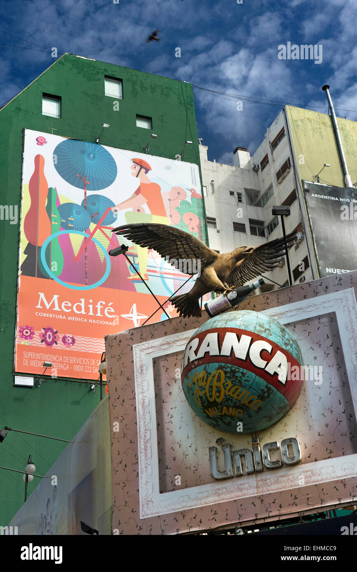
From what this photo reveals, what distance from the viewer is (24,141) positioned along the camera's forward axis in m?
34.8

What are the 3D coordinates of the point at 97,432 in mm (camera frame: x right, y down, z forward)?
(-2144, 3890, 17531)

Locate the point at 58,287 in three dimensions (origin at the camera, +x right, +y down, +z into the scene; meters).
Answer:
(-5.69, 0.07, 31.47)

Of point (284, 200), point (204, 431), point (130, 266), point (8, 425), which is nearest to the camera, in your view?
point (204, 431)

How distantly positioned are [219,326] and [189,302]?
7.01 ft

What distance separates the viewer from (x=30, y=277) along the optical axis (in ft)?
103

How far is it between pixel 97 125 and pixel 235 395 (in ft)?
87.9

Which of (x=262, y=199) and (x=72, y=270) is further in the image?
(x=262, y=199)

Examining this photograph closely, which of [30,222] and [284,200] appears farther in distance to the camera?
[284,200]

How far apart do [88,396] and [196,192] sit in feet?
45.5

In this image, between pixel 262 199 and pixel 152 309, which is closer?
pixel 152 309

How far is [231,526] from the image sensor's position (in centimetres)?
1414

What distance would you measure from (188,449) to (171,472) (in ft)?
2.14

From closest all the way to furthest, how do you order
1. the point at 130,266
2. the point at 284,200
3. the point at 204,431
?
the point at 204,431, the point at 130,266, the point at 284,200

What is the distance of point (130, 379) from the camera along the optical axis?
16.9 m

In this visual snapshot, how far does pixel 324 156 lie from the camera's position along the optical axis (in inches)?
1670

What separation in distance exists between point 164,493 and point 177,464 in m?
0.71

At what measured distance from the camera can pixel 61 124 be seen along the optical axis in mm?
36531

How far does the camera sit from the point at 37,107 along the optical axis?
3650cm

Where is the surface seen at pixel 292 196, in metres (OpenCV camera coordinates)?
(7.15, -5.62, 41.69)

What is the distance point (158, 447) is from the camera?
51.5 ft

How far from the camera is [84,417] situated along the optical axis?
29.7m

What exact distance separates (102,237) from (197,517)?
21052 millimetres
